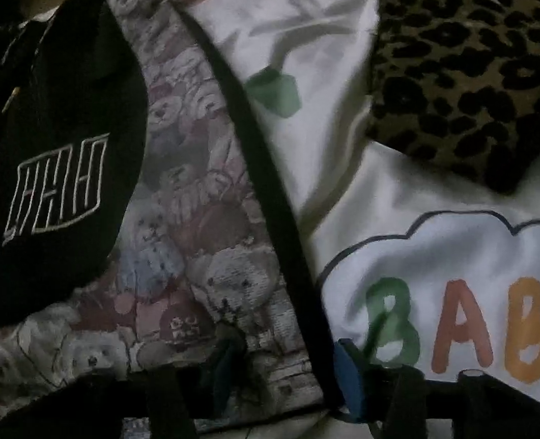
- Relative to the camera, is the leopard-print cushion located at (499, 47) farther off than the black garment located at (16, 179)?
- no
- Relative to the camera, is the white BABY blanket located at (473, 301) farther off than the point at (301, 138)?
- no
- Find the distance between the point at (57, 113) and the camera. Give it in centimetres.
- I'd say 27.5 cm.
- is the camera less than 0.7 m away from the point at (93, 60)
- yes
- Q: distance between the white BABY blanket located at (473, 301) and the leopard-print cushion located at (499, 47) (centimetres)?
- I get 15.3 cm.
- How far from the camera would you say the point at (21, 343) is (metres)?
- Approximately 0.176 m.
